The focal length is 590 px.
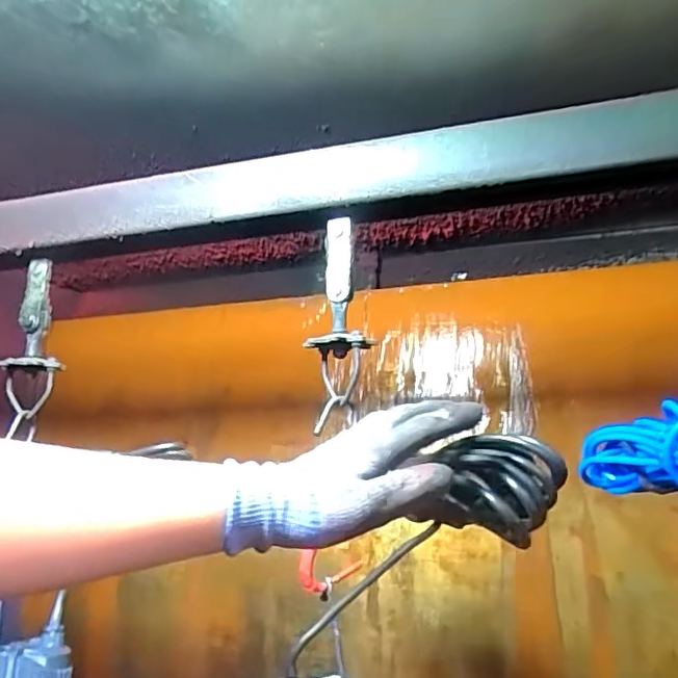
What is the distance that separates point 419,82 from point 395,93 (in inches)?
1.84

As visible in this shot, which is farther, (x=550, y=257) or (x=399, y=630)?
(x=550, y=257)

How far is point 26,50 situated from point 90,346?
3.220 feet

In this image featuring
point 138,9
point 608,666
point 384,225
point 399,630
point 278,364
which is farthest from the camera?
point 278,364

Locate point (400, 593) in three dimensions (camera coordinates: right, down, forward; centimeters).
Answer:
(13.4, 55.2, 128.8)

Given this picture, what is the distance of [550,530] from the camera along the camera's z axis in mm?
1206

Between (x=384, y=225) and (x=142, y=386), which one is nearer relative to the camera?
(x=384, y=225)

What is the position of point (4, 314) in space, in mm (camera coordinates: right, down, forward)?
(-921, -67, 1635)

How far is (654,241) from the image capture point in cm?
143.6

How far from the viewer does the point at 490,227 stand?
4.600ft

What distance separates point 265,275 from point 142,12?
1.01 m

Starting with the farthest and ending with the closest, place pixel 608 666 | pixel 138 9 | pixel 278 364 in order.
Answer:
pixel 278 364 > pixel 608 666 > pixel 138 9

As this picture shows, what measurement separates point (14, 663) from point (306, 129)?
33.16 inches

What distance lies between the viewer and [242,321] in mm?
1551

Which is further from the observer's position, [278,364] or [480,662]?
[278,364]

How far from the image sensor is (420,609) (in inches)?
50.11

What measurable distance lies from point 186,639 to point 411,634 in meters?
0.54

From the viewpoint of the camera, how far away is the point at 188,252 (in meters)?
1.60

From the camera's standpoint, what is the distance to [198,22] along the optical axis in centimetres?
79.2

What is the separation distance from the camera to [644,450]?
1.928 ft

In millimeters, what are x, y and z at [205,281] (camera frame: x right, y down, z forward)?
(-416, -180, 1847)

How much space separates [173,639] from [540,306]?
115.6 centimetres

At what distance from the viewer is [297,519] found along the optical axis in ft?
1.29
